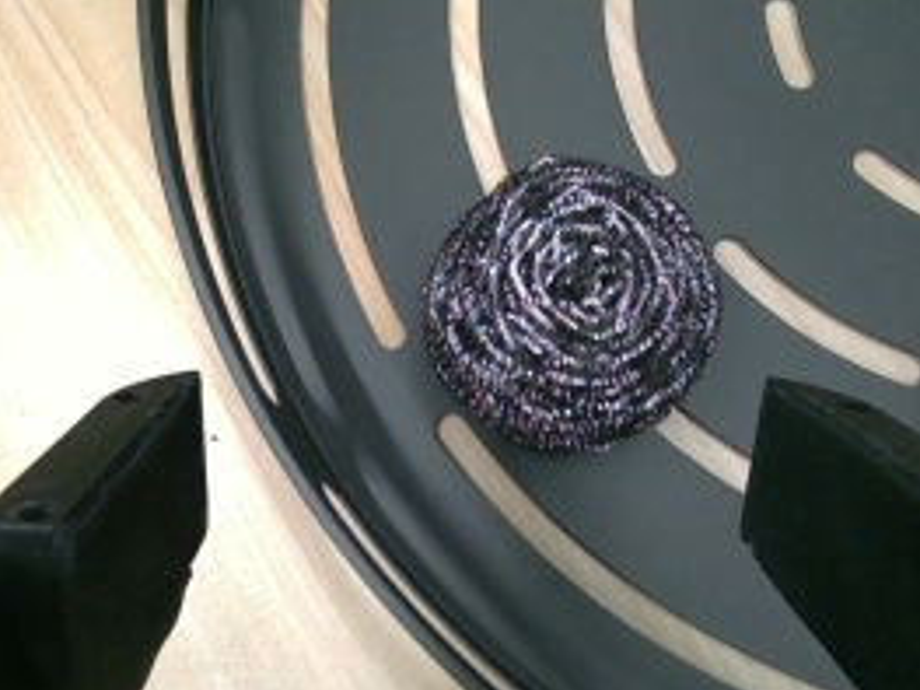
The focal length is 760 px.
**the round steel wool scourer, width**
around 5.6 cm

